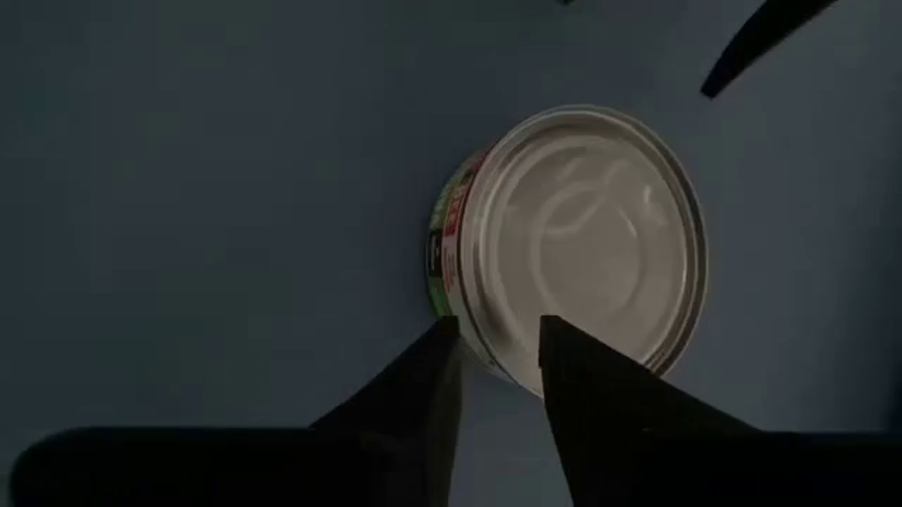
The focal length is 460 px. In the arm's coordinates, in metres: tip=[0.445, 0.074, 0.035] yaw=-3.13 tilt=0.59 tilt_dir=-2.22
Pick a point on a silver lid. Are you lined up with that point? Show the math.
Silver lid: at (584, 245)
Where the gripper would land: (482, 332)
Gap right in the image ≈ 0.031 m
Gap up in the image ≈ 0.024 m
Image right, in the arm's axes = (cos(yaw), sin(yaw)) = (cos(-3.13), sin(-3.13)) = (-1.000, -0.012)
Image up, in the arm's axes = (-sin(yaw), cos(yaw)) = (0.012, -1.000)
Move = gap right × image right + gap up × image up = 0.031 × (-1.000, -0.012) + 0.024 × (0.012, -1.000) = (-0.031, -0.024) m
New position = tip + move = (0.445, 0.074) + (-0.031, -0.024) = (0.414, 0.050) m
Distance to move = √((-0.031)² + (-0.024)²) = 0.039 m
Lined up (within 0.02 m)? 0.039 ≥ 0.02, so no
